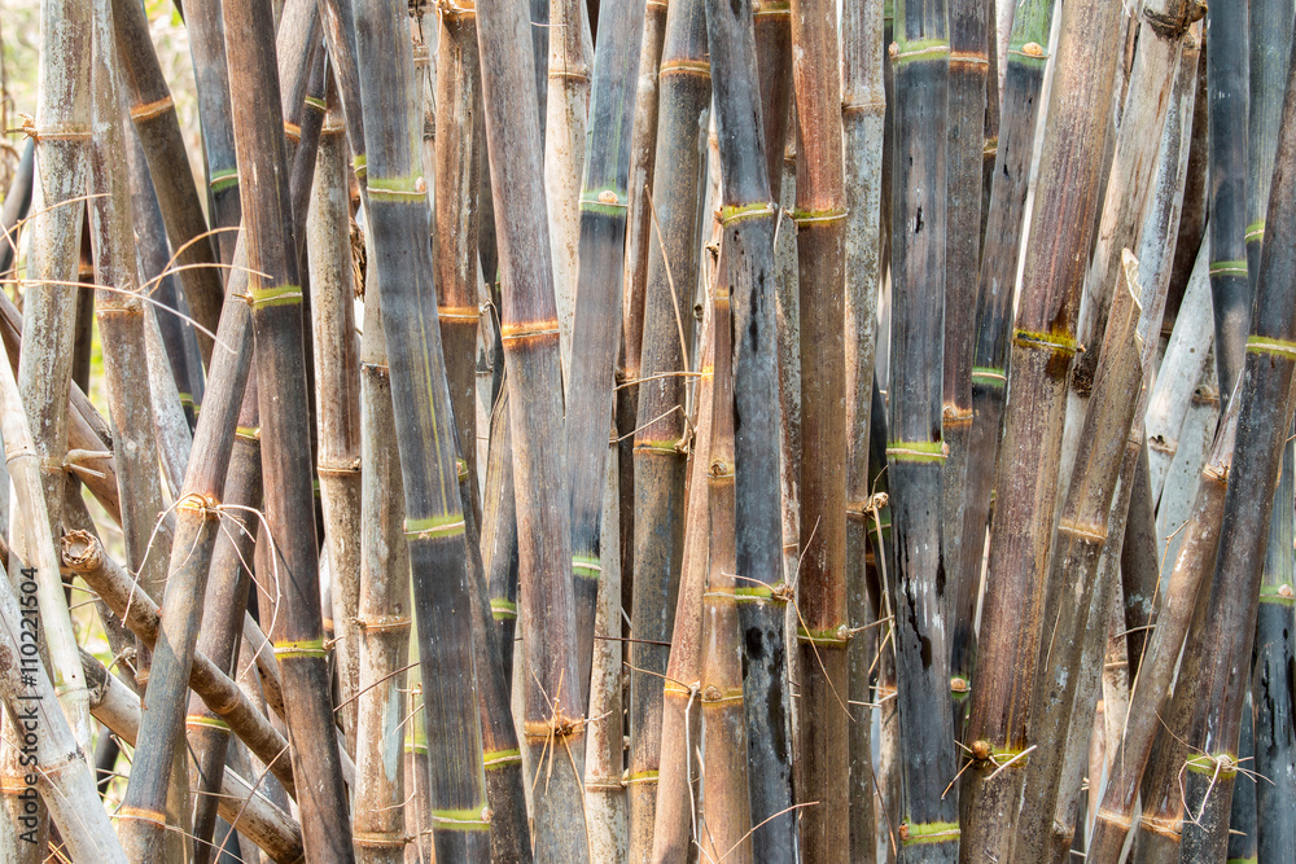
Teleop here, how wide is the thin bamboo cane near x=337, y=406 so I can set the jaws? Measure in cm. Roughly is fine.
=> 5
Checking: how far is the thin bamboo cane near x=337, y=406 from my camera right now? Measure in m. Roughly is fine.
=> 1.68
